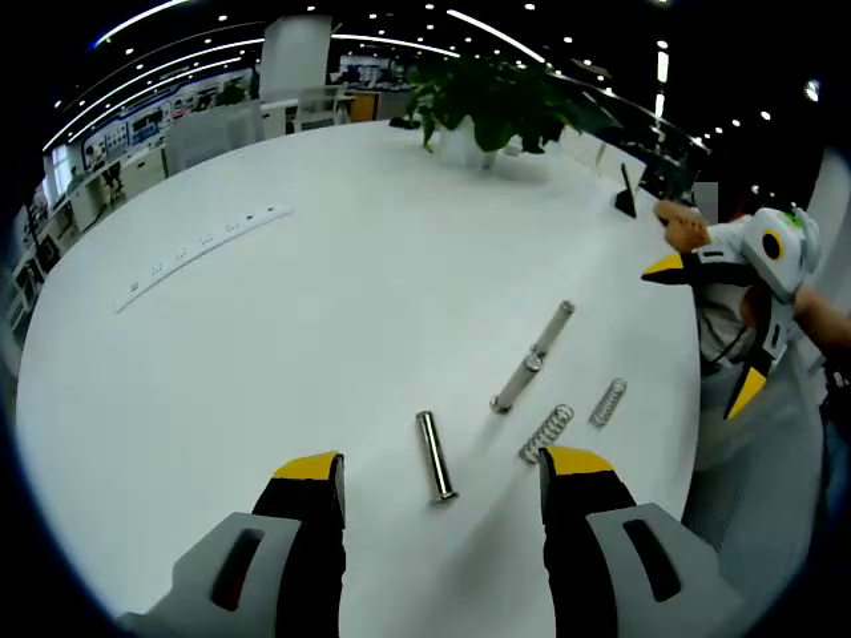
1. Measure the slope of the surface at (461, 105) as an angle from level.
Around 76°.
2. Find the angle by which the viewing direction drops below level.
Around 48°.
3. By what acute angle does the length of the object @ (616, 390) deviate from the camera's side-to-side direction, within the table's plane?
Around 40°.
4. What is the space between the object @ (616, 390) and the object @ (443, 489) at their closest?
Around 12.4 centimeters.
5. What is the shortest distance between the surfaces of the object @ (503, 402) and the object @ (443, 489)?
Around 4.4 centimeters.
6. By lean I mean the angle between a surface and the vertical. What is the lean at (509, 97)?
Around 5°.
